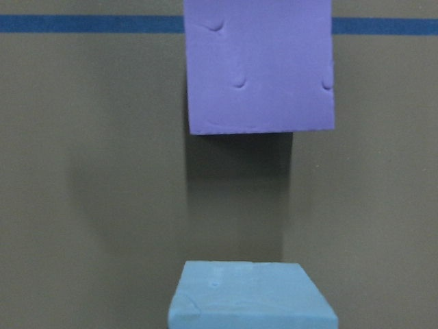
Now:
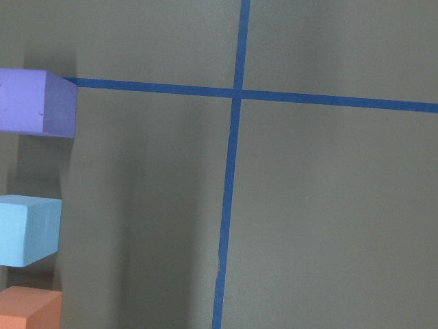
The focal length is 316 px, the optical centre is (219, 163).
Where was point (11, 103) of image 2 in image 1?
[254, 68]
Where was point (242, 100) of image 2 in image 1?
out of view
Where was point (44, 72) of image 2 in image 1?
out of view
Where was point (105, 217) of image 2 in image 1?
[361, 269]
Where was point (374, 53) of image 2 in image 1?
out of view
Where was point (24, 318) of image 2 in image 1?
out of view
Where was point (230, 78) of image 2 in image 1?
out of view
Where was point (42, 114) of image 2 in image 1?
[329, 87]
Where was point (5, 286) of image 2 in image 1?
out of view
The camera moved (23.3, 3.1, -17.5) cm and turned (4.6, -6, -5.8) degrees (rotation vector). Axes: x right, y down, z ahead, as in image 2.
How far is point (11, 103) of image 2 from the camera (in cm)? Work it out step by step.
Same point in image 1: (254, 68)
Lens distortion: small
With the camera's turn undone = (254, 68) rotated by (-4.6, 6, 5.8) degrees = (295, 99)
Parallax in x = 295 - 11 = 284 px
Pixels from centre = 295 - 219 = 76 px
Depth = (focal length × move right - pixels from centre × move ahead) / parallax = (316 × 23.3 - 76 × (-17.5)) / 284 = (7362.8 - (-1330)) / 284 = 8692.8 / 284 = 30.6 cm
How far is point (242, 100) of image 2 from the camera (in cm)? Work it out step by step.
Same point in image 1: out of view, so can't triangulate
Depth by eye ≈ 35.4 cm
